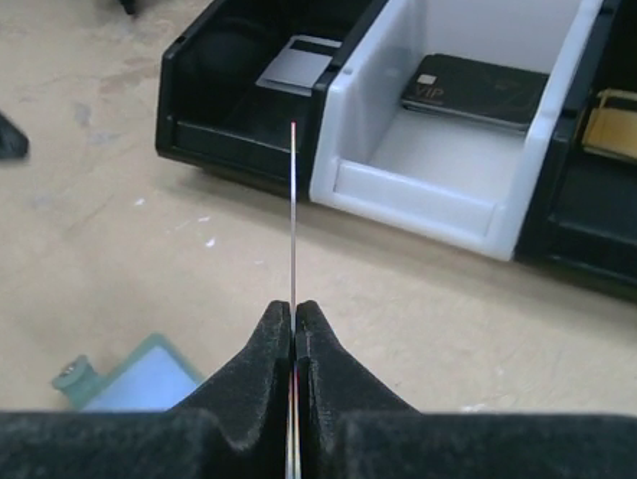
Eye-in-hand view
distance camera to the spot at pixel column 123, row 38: 528 mm.
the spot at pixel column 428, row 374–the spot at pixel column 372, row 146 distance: 157 mm.
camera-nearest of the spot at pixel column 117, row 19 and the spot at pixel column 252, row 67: The spot at pixel column 252, row 67.
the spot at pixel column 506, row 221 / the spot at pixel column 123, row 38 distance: 407 mm.
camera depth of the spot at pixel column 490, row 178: 366 mm.
